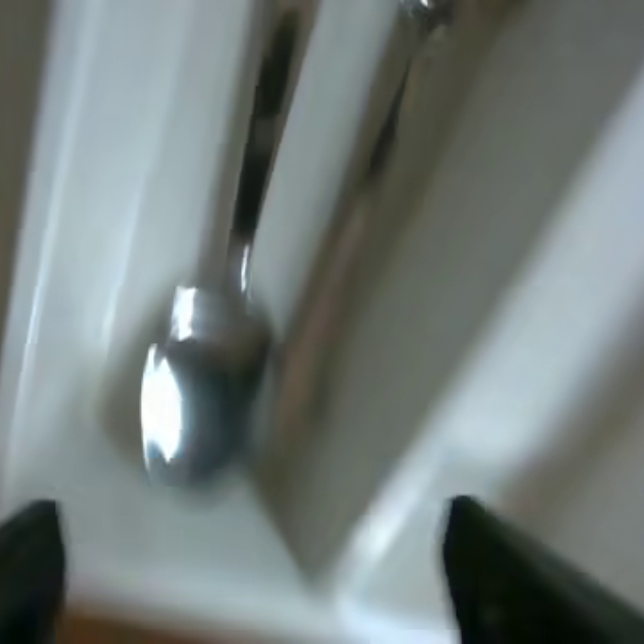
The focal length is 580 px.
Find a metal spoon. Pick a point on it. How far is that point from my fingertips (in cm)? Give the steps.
Where the fingertips would meet: at (252, 528), depth ≈ 9.5 cm
Metal spoon: at (203, 376), depth ≈ 18.1 cm
Forward = object depth − fingertip depth = 18.1 − 9.5 = 8.6 cm
Right of the fingertips ≈ -1.6 cm
Down from the fingertips ≈ -1.7 cm
Total distance = √(forward² + right² + down²) = √(8.6² + (-1.6)² + (-1.7)²) = 8.9 cm
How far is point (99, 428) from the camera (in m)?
0.18
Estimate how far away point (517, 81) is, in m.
0.15
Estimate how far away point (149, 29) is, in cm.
13.8
